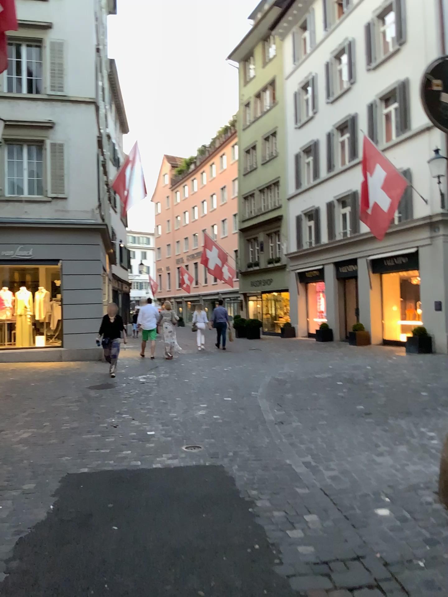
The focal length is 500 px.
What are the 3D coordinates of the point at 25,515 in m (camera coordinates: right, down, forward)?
(-1.28, 1.45, 3.22)

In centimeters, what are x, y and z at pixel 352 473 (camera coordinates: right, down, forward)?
(101, 142, 389)

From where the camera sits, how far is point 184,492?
11.8 feet

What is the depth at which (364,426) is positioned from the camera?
496 centimetres

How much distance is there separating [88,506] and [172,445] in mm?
1515

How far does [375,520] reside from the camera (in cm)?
308

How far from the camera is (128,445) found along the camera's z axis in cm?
482

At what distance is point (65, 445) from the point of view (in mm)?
4773

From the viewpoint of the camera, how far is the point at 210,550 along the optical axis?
108 inches

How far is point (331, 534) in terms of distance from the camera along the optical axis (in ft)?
9.55

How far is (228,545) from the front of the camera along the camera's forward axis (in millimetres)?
2787

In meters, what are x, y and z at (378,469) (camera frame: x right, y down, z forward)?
(1.23, 1.40, 3.93)

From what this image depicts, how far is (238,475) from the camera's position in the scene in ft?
13.0

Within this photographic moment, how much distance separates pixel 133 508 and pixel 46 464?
1.31m
